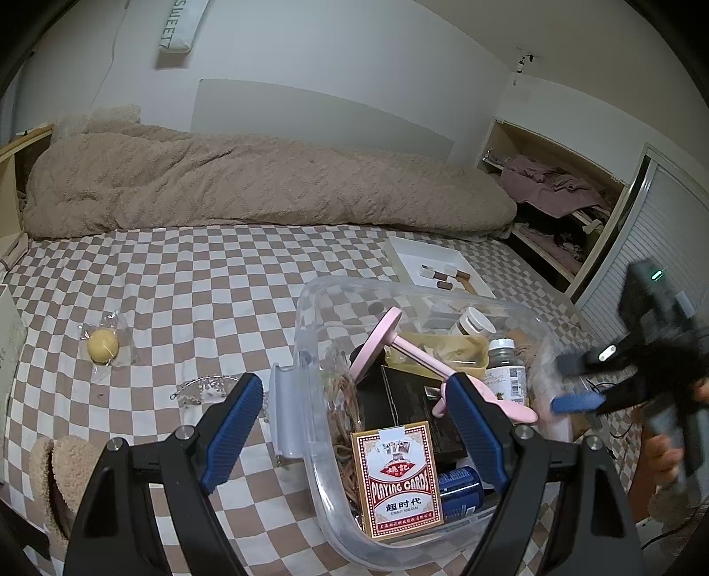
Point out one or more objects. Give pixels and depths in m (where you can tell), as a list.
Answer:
- clear container (309, 448)
- bed (177, 283): 0.419 m

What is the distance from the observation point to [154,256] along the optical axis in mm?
444

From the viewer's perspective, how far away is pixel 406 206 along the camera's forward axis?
798 mm

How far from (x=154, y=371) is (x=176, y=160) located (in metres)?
0.50

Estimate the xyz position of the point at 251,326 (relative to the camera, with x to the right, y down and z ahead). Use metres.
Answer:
(-0.165, 0.041, 0.416)

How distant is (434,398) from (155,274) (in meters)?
0.52

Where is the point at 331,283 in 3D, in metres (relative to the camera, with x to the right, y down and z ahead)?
(-0.023, -0.018, 0.276)

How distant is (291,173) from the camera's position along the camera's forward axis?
64.3cm

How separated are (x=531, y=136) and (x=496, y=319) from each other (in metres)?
1.14

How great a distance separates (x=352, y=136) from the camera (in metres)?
0.76

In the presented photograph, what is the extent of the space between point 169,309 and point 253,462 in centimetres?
28.2

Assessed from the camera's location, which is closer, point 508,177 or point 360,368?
point 360,368

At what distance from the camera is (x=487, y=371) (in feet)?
0.96

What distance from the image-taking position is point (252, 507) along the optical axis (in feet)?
0.74

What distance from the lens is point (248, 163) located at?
23.22 inches

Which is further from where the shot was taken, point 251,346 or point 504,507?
point 251,346

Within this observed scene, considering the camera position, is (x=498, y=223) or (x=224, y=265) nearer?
(x=224, y=265)

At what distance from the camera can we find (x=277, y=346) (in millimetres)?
407
